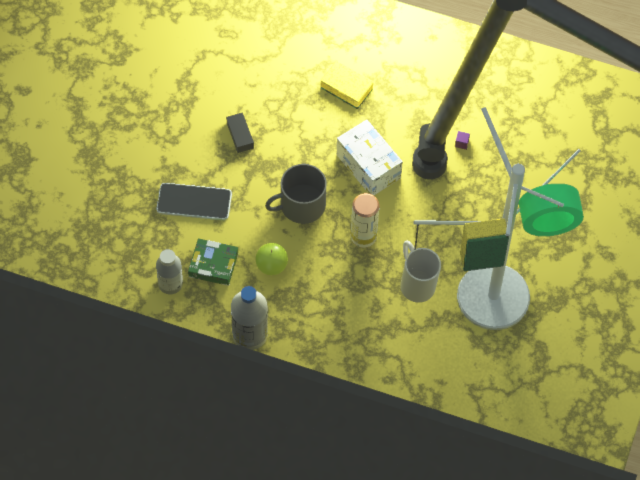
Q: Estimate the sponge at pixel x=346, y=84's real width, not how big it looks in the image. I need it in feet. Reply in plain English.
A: To grasp the sponge at pixel x=346, y=84, the gripper must open about 0.2 ft.
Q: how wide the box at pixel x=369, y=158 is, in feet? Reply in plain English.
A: A gripper closing on the box at pixel x=369, y=158 needs an opening of about 0.3 ft.
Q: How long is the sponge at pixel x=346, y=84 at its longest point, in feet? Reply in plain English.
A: The length of the sponge at pixel x=346, y=84 is about 0.3 ft.
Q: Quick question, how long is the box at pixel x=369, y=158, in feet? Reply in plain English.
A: The longest measurement of the box at pixel x=369, y=158 is around 0.4 ft.
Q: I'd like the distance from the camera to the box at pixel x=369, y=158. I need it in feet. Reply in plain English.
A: The camera depth at the box at pixel x=369, y=158 is 13.9 ft.
